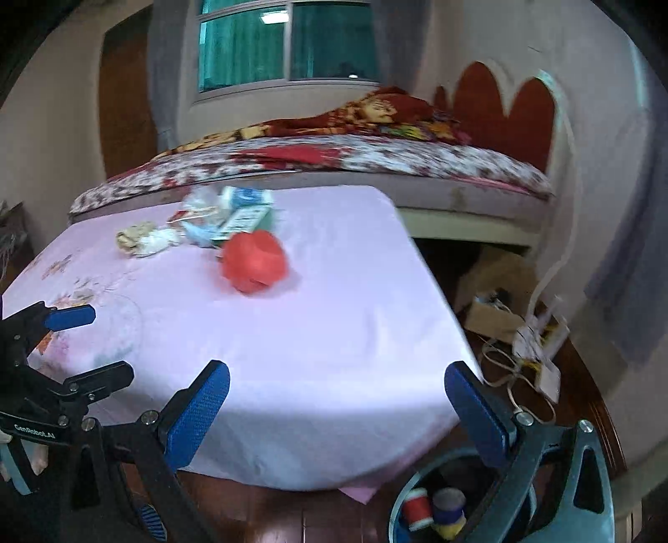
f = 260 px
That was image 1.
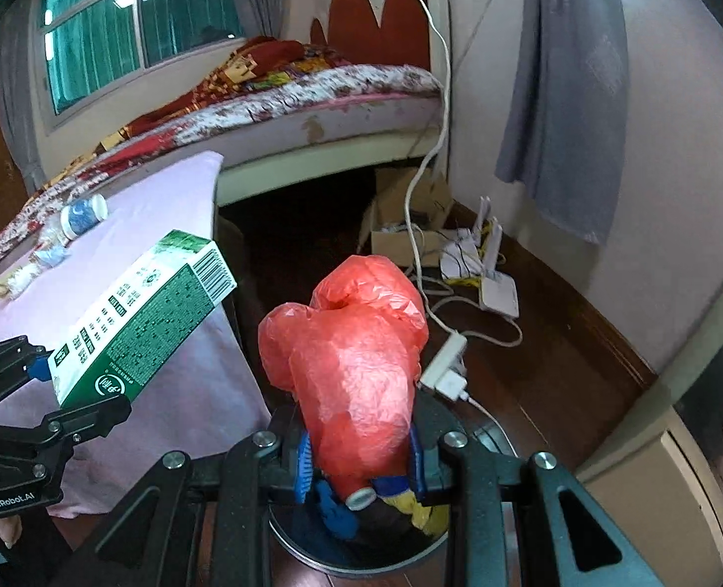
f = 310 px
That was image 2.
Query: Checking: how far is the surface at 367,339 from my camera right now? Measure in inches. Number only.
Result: 3.8
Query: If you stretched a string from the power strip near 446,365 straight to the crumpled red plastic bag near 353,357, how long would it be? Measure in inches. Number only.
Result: 20.6
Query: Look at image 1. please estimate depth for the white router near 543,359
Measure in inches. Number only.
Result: 24.3
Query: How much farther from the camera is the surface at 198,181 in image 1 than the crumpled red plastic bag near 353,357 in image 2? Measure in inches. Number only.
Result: 20.7
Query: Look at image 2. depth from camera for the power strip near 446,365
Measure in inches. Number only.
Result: 22.5
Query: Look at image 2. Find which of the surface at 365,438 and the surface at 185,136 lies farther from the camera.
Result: surface at 185,136
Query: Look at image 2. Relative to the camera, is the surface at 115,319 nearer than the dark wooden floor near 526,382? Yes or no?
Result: Yes.
